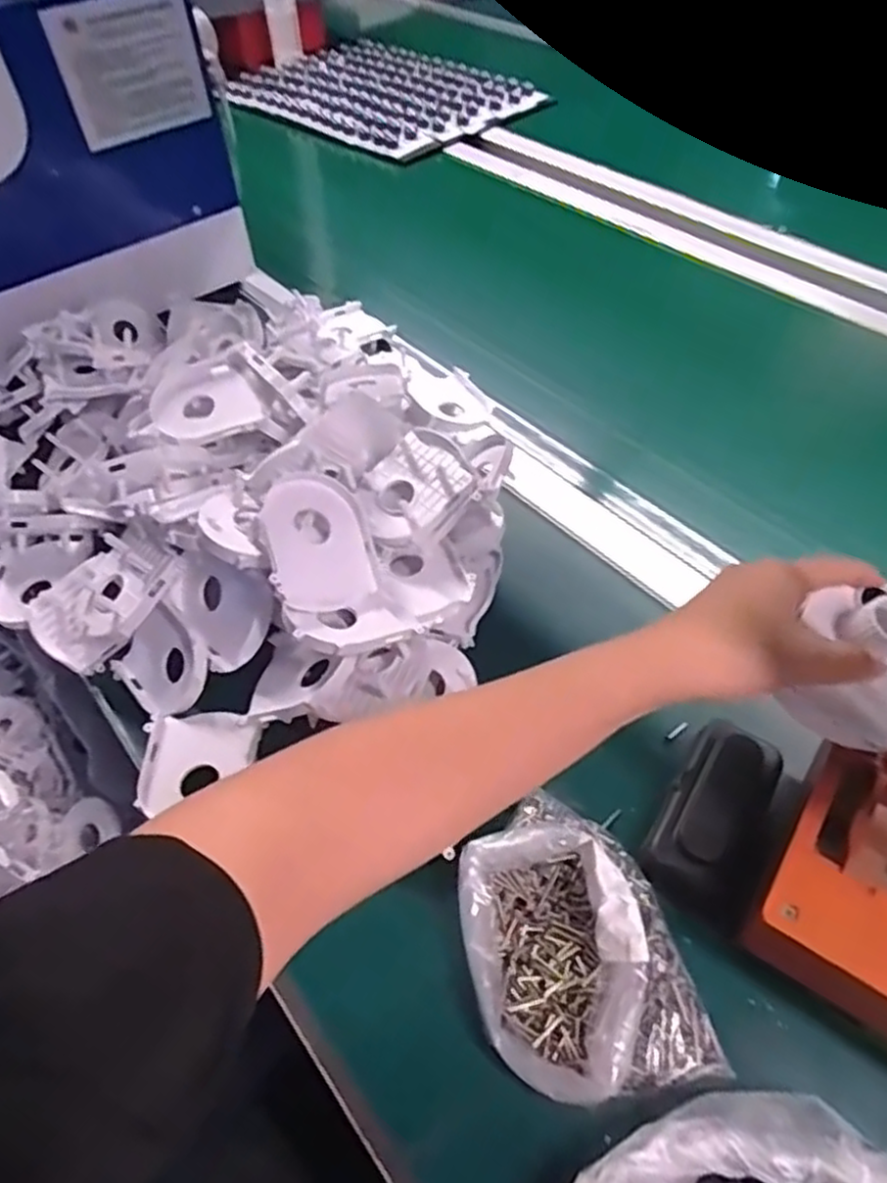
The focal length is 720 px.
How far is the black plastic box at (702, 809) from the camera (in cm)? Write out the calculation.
Edge pixels: (758, 738), (676, 902)
Actual size ≈ 10.5 cm
Size in pixels = √((758 - 676)² + (902 - 738)²) = 183 px
Depth = focal length · actual size / size in pixels = 720 · 10.5 / 183 = 41.3 cm
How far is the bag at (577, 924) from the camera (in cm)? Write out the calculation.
Edge pixels: (521, 802), (651, 1093)
Actual size ≈ 16.4 cm
Size in pixels = √((651 - 521)² + (1093 - 802)²) = 319 px
Depth = focal length · actual size / size in pixels = 720 · 16.4 / 319 = 37.0 cm
